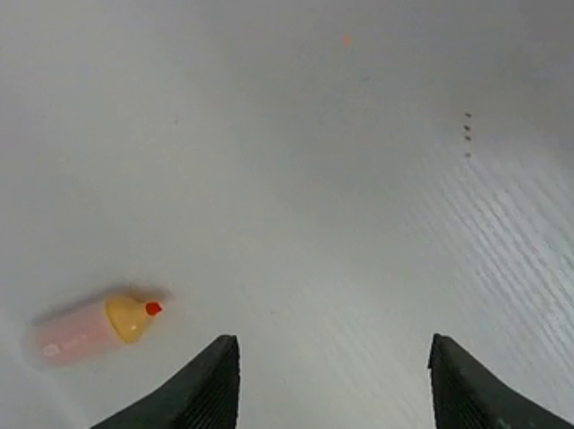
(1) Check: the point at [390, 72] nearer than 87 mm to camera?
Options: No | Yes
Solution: No
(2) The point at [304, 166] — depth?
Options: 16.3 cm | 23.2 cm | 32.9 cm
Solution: 23.2 cm
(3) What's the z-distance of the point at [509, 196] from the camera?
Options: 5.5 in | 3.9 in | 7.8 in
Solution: 7.8 in
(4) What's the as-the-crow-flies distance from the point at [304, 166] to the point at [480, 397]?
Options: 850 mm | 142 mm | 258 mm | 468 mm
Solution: 142 mm
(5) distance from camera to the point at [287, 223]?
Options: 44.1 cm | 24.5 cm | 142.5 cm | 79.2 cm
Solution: 24.5 cm
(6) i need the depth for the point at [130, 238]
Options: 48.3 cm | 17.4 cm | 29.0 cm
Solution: 29.0 cm
